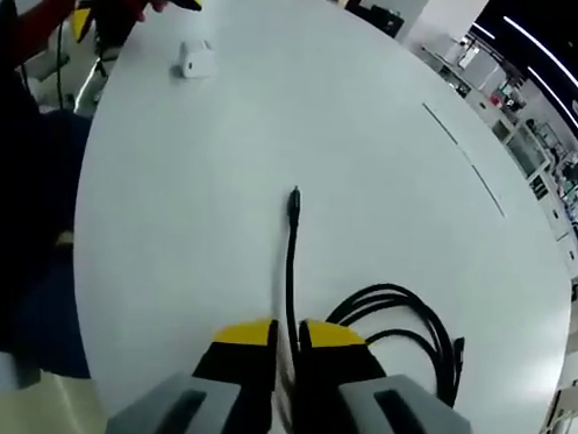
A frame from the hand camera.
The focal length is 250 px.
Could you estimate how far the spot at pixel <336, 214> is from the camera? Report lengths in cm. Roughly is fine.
19 cm
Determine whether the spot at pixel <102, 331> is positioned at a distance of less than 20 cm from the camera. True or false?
true
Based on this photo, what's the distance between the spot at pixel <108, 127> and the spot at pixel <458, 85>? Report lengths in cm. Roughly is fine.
307 cm
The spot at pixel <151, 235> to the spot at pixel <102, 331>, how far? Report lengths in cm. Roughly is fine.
7 cm
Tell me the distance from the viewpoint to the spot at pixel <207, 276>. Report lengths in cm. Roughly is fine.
14 cm
